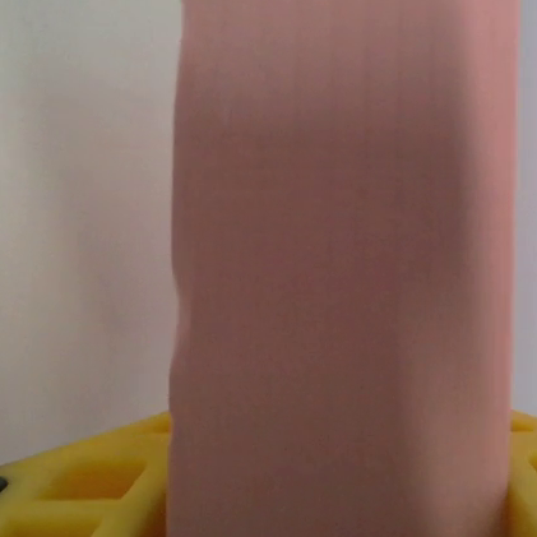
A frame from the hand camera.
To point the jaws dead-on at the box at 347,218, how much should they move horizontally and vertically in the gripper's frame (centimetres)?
Move 0.0cm right and 4.9cm up to align with the box at 347,218.
